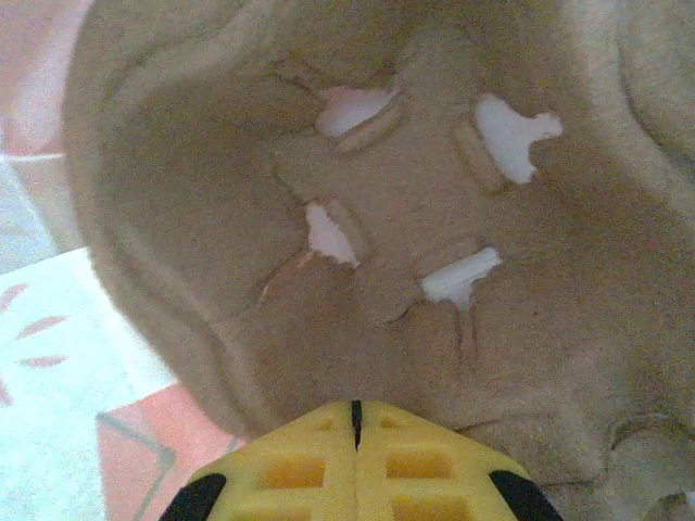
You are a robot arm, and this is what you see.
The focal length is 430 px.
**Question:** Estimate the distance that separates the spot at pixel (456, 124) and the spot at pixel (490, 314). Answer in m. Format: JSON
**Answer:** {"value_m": 0.051}

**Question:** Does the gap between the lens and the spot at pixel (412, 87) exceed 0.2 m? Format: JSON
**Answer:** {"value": false}

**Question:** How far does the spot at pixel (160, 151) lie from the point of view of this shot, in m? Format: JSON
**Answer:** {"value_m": 0.106}

